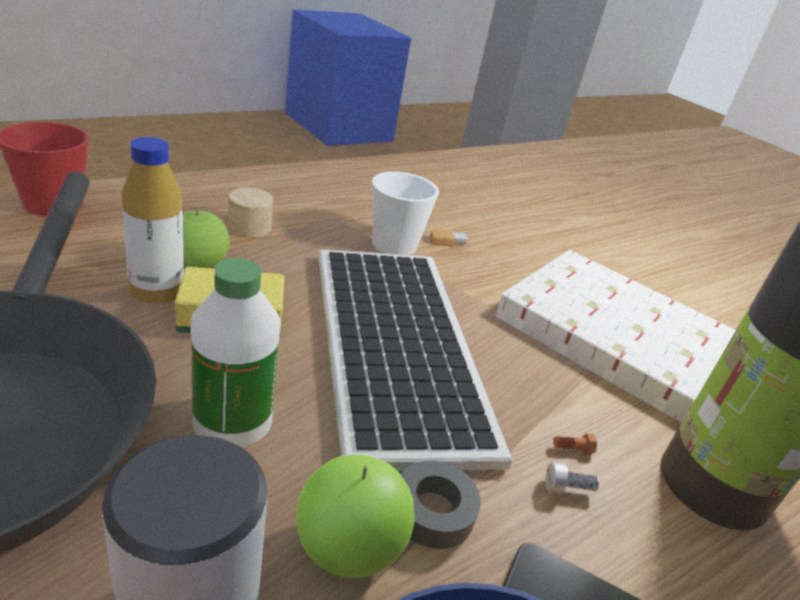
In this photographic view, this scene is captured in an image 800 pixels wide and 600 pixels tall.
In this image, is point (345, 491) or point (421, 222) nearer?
point (345, 491)

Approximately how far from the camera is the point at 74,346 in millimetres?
496

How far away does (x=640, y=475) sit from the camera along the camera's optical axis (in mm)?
511

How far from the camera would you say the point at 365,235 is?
0.766 metres

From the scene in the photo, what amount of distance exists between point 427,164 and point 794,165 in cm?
90.9

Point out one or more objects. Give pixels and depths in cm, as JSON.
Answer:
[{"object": "bolt", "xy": [565, 479], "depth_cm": 46.6}]

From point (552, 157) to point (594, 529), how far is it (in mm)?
813

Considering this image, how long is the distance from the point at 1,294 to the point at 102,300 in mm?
93

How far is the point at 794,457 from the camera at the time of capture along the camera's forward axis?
43.6cm

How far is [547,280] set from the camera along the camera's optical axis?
0.693 m

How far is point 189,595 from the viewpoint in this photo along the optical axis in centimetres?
28.3

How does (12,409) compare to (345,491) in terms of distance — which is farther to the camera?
(12,409)

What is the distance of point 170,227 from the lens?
55.1cm

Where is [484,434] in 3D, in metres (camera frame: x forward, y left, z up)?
(0.493, -0.066, -0.106)

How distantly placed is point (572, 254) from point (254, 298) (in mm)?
461

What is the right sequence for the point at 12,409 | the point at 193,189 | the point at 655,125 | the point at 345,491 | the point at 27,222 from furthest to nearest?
the point at 655,125 > the point at 193,189 > the point at 27,222 > the point at 12,409 > the point at 345,491

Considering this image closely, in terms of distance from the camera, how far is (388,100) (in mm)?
2732

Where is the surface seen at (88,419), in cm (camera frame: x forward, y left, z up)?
(45.4, 22.5, -8.6)
